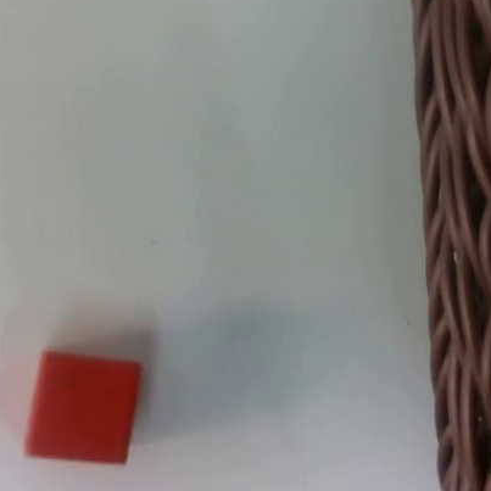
1. What would you say the width of the small red block is?
2.9 cm
